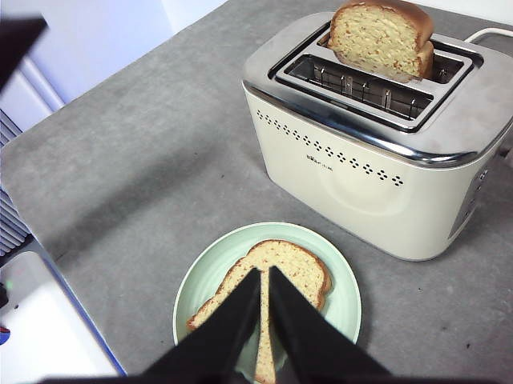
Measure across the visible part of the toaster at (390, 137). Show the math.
Actual span ≈ 23.4 cm
Endpoints: (253, 123), (496, 149)
Apparent span = sqrt((496 - 253)^2 + (149 - 123)^2) = 244 px
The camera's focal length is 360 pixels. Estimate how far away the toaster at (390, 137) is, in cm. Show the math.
Distance from the camera = focal length * actual span / apparent span = 360 * 23.4 / 244 = 34.5 cm
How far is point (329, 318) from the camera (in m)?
0.384
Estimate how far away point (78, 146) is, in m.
0.651
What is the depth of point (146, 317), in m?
0.430
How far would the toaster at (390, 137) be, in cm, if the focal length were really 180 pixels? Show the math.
Distance from the camera = focal length * actual span / apparent span = 180 * 23.4 / 244 = 17.3 cm
